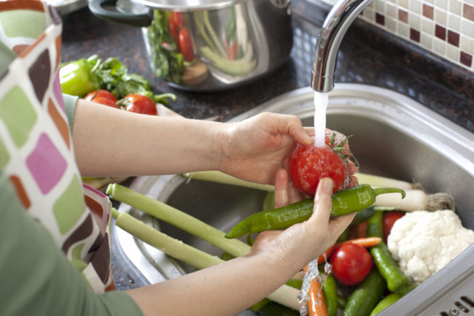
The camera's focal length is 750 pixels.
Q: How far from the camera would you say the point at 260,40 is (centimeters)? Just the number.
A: 115.7
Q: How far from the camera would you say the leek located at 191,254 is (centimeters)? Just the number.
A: 101.5
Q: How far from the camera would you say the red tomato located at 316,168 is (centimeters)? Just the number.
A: 89.5
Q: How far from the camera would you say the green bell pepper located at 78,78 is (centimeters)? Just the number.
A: 121.8
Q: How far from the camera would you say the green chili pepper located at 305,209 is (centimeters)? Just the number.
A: 91.5
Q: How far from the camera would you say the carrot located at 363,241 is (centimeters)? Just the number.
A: 106.0
